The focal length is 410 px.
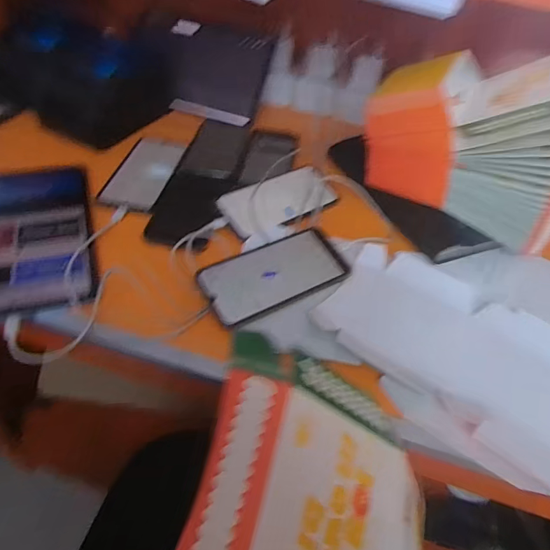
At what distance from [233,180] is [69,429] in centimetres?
88.8

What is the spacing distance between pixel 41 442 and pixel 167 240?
0.837 m

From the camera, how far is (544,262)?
1.715ft

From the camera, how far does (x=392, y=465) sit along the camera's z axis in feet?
0.804

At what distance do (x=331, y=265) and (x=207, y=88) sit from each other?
1.576ft

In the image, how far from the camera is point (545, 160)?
0.436 m

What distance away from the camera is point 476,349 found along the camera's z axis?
16.40 inches

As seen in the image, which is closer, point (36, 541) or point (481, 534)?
point (481, 534)

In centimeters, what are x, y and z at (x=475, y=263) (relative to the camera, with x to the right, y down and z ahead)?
(25.1, -1.4, 51.0)

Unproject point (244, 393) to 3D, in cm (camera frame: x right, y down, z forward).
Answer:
(-1.4, 5.5, 19.0)

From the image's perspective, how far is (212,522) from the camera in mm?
164

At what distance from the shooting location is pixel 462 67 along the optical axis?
495 millimetres

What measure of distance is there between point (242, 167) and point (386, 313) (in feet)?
0.985

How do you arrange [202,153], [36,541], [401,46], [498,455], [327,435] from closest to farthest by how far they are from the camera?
1. [327,435]
2. [498,455]
3. [202,153]
4. [401,46]
5. [36,541]

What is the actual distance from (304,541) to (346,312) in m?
0.267

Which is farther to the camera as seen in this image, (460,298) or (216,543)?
(460,298)

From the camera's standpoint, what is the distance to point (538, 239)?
1.617 ft

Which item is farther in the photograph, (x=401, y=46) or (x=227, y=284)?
(x=401, y=46)

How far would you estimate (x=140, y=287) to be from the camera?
1.558 ft

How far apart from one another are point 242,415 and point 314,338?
22.4cm

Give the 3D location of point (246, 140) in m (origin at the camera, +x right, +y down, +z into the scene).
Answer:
(-0.045, -0.211, 0.641)

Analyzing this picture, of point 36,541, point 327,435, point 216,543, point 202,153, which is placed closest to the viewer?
point 216,543

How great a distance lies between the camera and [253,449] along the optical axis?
0.183 m
